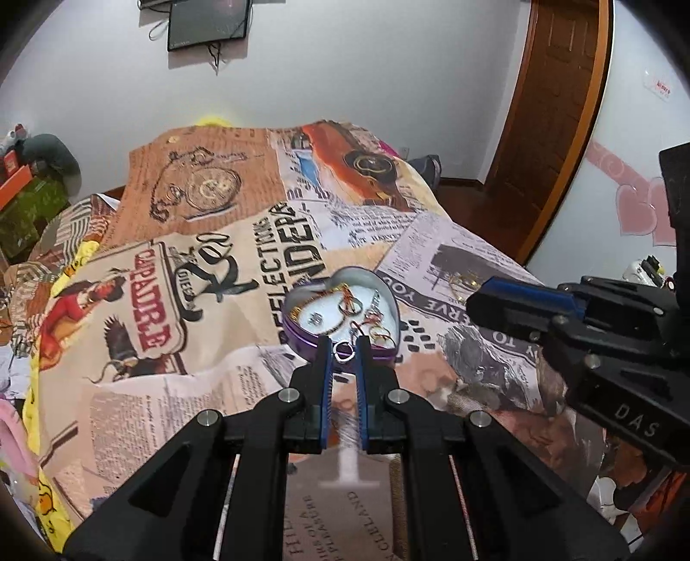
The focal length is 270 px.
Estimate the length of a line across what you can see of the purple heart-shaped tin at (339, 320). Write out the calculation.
Actual span: about 9.5 cm
Endpoints: (284, 330), (398, 311)
Apparent span = sqrt((398 - 284)^2 + (330 - 311)^2) = 116 px
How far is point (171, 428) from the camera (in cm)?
14.7
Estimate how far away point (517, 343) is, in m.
0.23
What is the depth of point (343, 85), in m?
1.17
